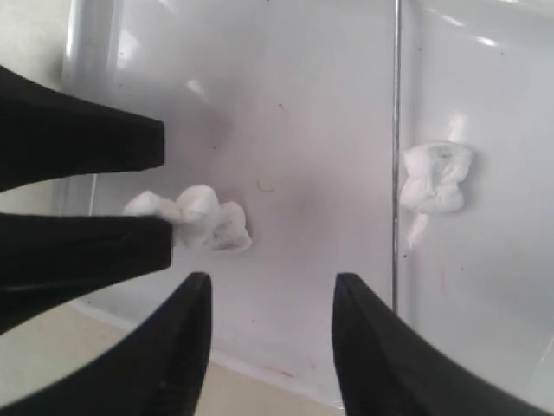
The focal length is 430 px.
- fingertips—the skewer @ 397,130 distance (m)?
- 0.103 metres.
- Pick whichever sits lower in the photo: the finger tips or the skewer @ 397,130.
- The finger tips.
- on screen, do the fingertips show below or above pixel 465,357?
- Above.
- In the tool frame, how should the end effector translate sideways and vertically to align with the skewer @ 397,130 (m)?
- 0.055 metres to the right; 0.031 metres up.
